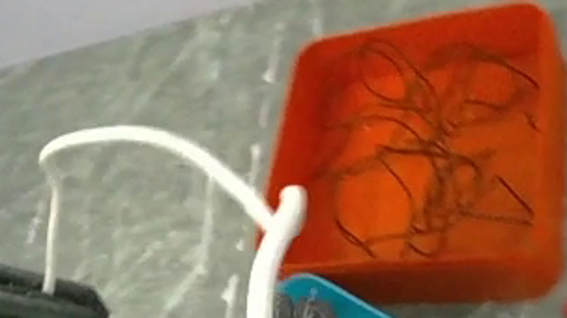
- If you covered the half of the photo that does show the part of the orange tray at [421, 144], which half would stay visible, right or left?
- Left.
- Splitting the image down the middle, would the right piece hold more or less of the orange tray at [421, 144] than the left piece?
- More.
